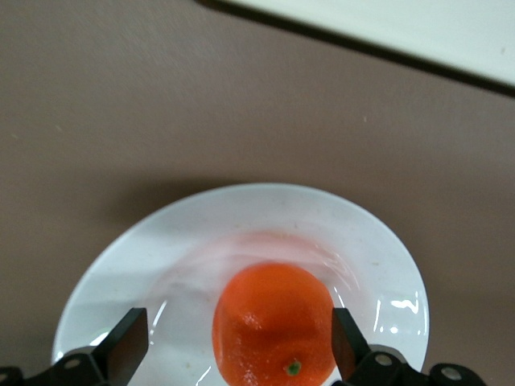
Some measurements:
From the jaws, how far left or right is the orange at pixel 272,313 (meters)? Use a full sentence.

The off-center distance of the orange at pixel 272,313 from the gripper centerline is 0.016 m to the right.

In the wrist view, how should the gripper be shifted to sit in line with the plate at pixel 170,265 (meters)? Use a full sentence.

Aiming the tool tip at the plate at pixel 170,265 without moving forward requires 0.042 m to the left and 0.020 m up.

0.05 m forward along the gripper axis — would that still leave it short of the plate at pixel 170,265?

no

I'm the arm. In my wrist camera, how far is the orange at pixel 272,313 above or below where I'm pointing (meters)? Use a full sentence.

In the gripper frame, the vertical correction needed to align with the orange at pixel 272,313 is 0.005 m up.

